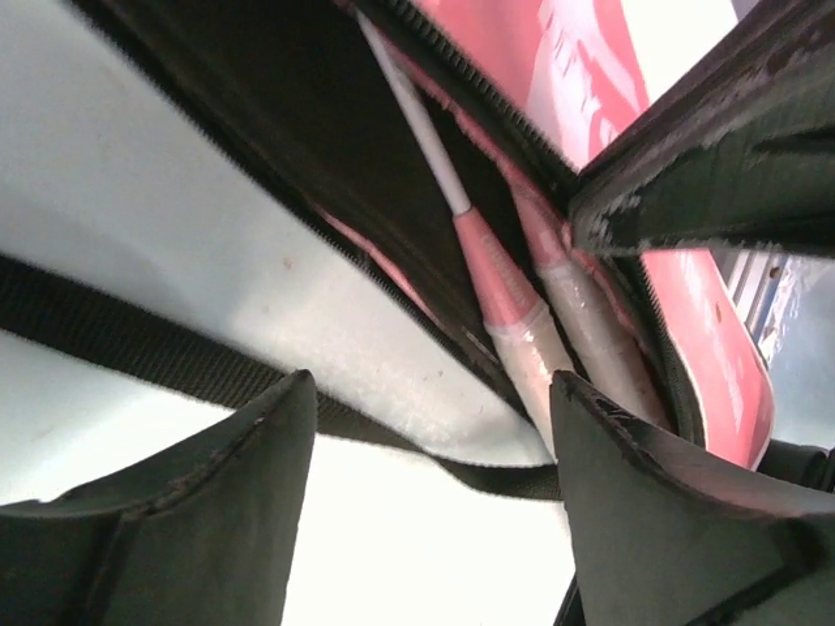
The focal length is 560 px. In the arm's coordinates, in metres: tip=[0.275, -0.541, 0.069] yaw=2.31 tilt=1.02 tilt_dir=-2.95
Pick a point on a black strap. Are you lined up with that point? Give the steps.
Black strap: pixel (18, 299)
Going straight down, the gripper lands at: (334, 360)
Offset right in the picture ≈ -0.085 m
Offset up in the picture ≈ 0.024 m
Picture right, in the arm's axes = (cos(yaw), sin(yaw)) = (cos(2.31), sin(2.31)) = (-0.674, 0.739)
Picture up, in the arm's axes = (-sin(yaw), cos(yaw)) = (-0.739, -0.674)
Move = offset right × picture right + offset up × picture up = -0.085 × (-0.674, 0.739) + 0.024 × (-0.739, -0.674) = (0.040, -0.079) m
Goal = tip + move = (0.275, -0.541) + (0.040, -0.079) = (0.315, -0.620) m
Distance to move = √(0.040² + (-0.079)²) = 0.089 m
Lined up (within 0.02 m)? 0.089 ≥ 0.02, so no
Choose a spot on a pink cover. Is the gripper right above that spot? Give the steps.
Pink cover: pixel (579, 90)
Going straight down, the gripper lands at: (334, 360)
Offset right in the picture ≈ 0.040 m
Offset up in the picture ≈ 0.080 m
Picture right, in the arm's axes = (cos(yaw), sin(yaw)) = (cos(2.31), sin(2.31)) = (-0.674, 0.739)
Picture up, in the arm's axes = (-sin(yaw), cos(yaw)) = (-0.739, -0.674)
Move = offset right × picture right + offset up × picture up = 0.040 × (-0.674, 0.739) + 0.080 × (-0.739, -0.674) = (-0.086, -0.024) m
Goal = tip + move = (0.275, -0.541) + (-0.086, -0.024) = (0.189, -0.565) m
Distance to move = √((-0.086)² + (-0.024)²) = 0.089 m
Lined up (within 0.02 m)? 0.089 ≥ 0.02, so no
